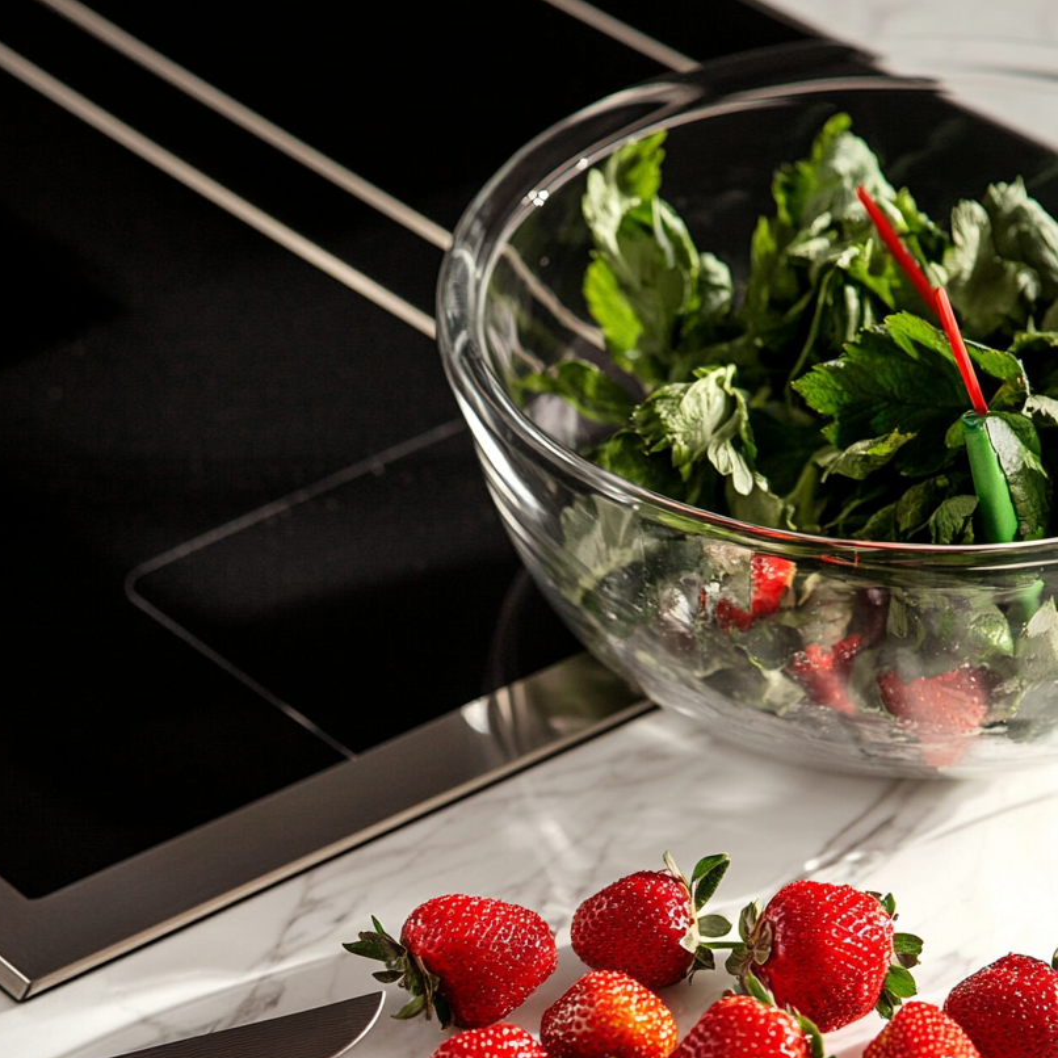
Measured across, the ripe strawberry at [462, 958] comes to 2.9 centimetres.
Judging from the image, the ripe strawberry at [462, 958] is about 4.8 centimetres long.
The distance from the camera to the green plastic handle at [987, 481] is 63.8 centimetres.
